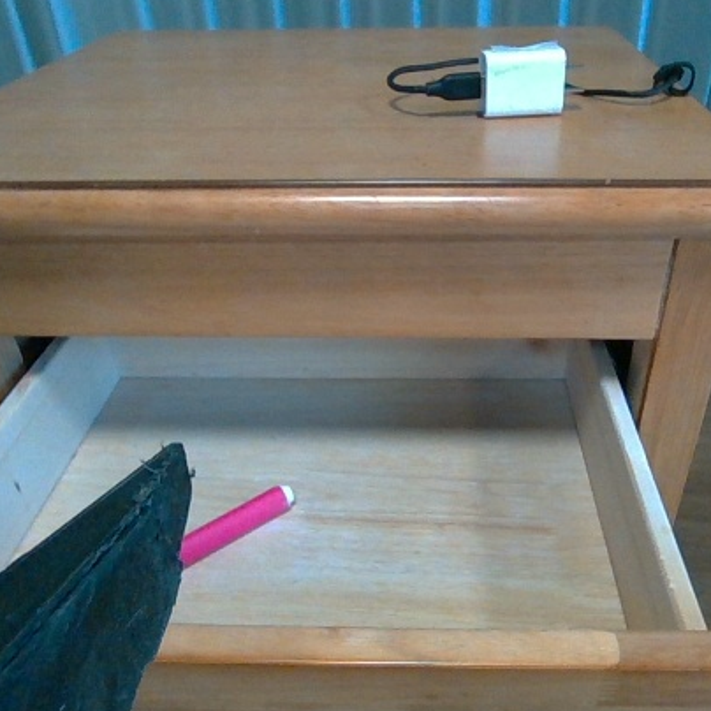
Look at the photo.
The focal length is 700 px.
[request] If the end effector should aim straight at the pink marker near (234, 525), what in-plane move is needed?
1) right 0.108 m, down 0.240 m
2) left 0.108 m, down 0.240 m
3) right 0.108 m, up 0.240 m
4) left 0.108 m, up 0.240 m
[reply] 2
[request] Is the target, the white charger near (525, 76), left or right of where the fingers are?
1) right
2) left
[reply] 1
[request] Along the tool's pointing axis, how far past the tip is the white charger near (525, 76)?
1) 2.264 m
2) 0.331 m
3) 0.629 m
4) 1.193 m
[reply] 2
[request] how far do I still have to push forward to be even with the pink marker near (234, 525)
1) 0.099 m
2) 0.208 m
[reply] 2
